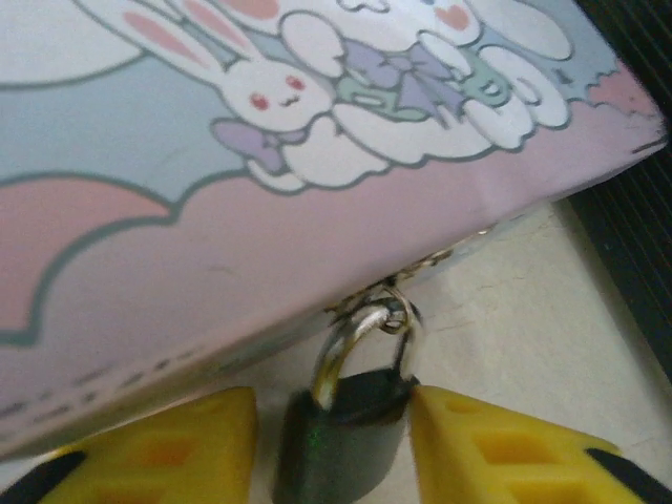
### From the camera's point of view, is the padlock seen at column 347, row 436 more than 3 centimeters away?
yes

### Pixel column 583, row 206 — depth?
18.9 centimeters

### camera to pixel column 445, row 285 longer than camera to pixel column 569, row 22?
yes

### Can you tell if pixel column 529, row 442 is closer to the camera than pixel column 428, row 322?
yes

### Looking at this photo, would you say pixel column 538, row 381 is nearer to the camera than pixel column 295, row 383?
no

